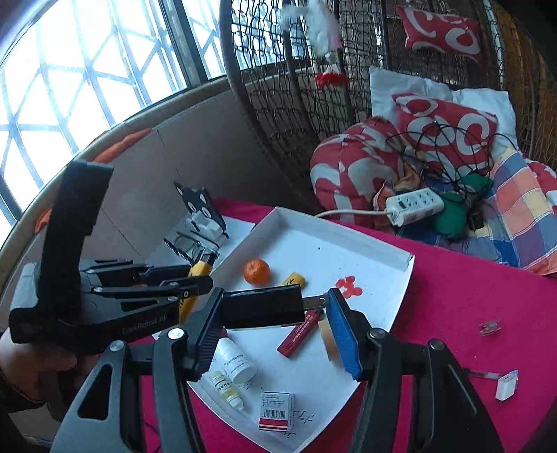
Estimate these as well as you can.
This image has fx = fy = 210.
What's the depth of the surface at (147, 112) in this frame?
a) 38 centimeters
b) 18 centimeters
a

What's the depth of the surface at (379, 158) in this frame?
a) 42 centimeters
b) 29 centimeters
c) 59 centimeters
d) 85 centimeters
a

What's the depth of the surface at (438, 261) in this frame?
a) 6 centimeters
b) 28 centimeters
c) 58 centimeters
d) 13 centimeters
b

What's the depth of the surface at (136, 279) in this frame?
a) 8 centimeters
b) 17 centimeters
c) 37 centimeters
b

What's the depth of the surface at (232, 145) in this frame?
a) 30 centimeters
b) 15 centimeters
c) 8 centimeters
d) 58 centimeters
d

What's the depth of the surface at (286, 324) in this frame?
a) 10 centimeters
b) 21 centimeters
a

